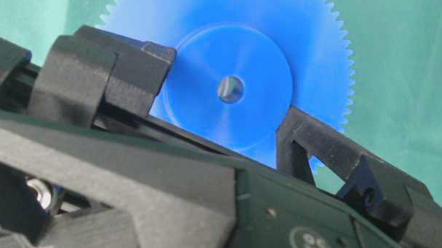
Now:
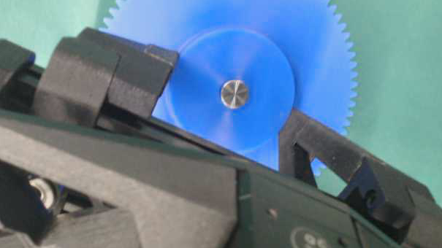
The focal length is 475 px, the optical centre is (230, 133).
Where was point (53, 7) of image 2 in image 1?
[25, 12]
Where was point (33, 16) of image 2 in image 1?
[7, 21]
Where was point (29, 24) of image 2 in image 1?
[3, 28]
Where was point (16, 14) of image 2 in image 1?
out of view
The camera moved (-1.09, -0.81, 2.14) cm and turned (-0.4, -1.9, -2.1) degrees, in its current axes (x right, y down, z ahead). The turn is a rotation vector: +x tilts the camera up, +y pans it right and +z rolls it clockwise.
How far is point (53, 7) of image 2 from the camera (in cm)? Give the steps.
Same point in image 1: (25, 12)
Lens distortion: small
Corrected for the turn = (25, 12) rotated by (0.4, 1.9, 2.1) degrees = (48, 3)
Disparity in x = 48 - 53 = -5 px, too small to triangulate
Estimated depth ≈ 24.8 cm
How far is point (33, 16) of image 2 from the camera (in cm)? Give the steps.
Same point in image 1: (7, 21)
Lens distortion: small
Corrected for the turn = (7, 21) rotated by (0.4, 1.9, 2.1) degrees = (30, 11)
Disparity in y = 11 - 16 = -5 px, too small to triangulate
Estimated depth ≈ 25.0 cm
